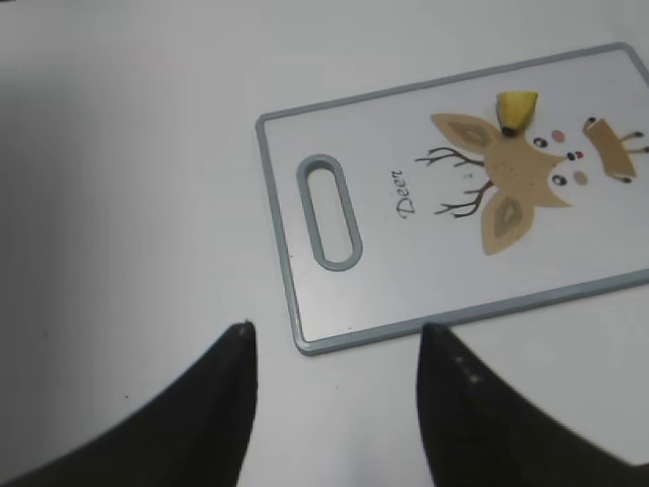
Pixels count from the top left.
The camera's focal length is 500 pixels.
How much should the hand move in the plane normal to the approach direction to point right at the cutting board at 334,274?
Right: 0.3 cm, down: 9.7 cm
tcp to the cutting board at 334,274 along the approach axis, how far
About 24.7 cm
